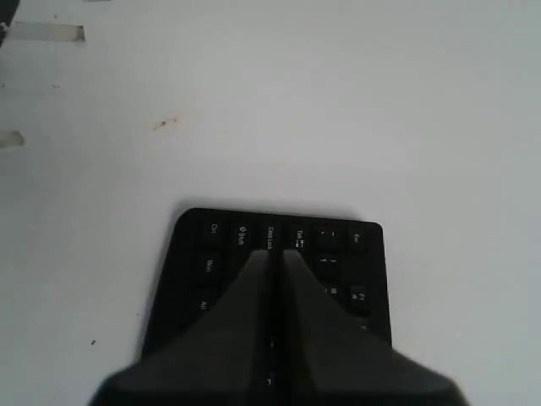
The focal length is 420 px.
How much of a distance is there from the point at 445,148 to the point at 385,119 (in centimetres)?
5.5

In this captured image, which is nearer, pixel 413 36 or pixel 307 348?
pixel 307 348

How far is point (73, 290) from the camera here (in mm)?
268

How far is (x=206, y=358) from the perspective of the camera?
6.2cm

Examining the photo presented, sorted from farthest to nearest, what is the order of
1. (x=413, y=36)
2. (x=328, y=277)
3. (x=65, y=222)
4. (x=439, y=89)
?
(x=413, y=36)
(x=439, y=89)
(x=65, y=222)
(x=328, y=277)

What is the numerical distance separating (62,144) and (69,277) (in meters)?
0.104

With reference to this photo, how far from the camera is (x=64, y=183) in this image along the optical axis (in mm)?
301

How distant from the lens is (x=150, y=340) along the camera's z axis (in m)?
0.246

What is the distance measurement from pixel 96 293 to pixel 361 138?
0.750ft

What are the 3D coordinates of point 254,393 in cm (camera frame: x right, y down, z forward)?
(-0.2, 2.5, 5.0)

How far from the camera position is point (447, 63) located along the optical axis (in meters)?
0.391

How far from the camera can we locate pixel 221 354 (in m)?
0.064

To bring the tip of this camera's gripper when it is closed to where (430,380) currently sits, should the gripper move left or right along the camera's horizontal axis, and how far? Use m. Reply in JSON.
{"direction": "right", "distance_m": 0.020}

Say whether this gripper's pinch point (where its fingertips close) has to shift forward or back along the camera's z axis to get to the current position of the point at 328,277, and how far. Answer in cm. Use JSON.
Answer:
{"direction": "forward", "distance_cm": 14.5}

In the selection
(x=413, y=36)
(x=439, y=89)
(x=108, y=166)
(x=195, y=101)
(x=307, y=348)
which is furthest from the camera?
(x=413, y=36)

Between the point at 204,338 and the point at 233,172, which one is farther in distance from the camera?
the point at 233,172

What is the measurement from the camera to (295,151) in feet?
1.093

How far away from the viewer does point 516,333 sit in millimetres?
281

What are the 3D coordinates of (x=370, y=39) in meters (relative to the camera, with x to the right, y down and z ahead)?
(0.095, -0.139, 0.396)

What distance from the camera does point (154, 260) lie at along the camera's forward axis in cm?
28.2

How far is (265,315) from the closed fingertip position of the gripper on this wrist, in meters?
0.036

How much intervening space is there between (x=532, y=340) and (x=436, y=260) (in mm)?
77

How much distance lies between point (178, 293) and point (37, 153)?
0.155 metres

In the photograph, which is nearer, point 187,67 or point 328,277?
point 328,277

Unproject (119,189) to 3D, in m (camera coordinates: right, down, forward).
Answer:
(-0.109, 0.003, 0.304)

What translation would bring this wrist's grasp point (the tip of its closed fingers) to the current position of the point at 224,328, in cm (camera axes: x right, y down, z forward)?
(-1.0, -0.9, -4.7)

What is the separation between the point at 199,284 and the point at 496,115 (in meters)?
0.292
